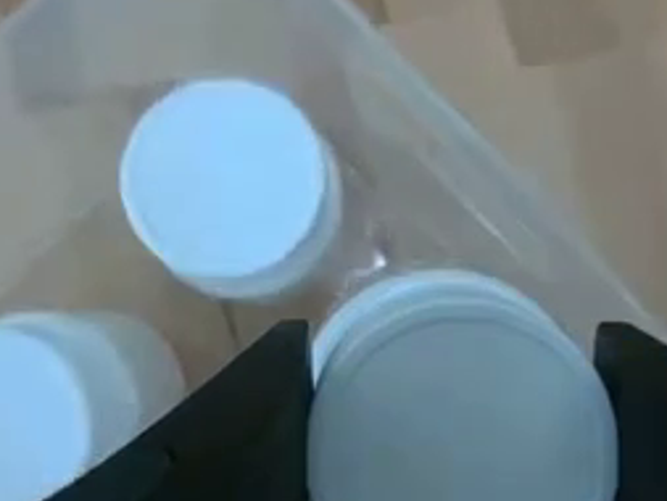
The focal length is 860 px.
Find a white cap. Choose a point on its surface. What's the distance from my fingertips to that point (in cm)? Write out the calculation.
Where the fingertips would meet: pixel (455, 362), depth ≈ 11.0 cm
White cap: pixel (460, 410), depth ≈ 9.2 cm
Ahead = object depth − fingertip depth = 9.2 − 11.0 = -1.8 cm
Right of the fingertips ≈ -0.1 cm
Down from the fingertips ≈ 0.2 cm
Distance = √(ahead² + right² + down²) = √((-1.8)² + (-0.1)² + 0.2²) = 1.8 cm
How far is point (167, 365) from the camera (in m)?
0.20
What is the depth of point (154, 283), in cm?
21.7
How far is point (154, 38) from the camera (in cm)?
22.3
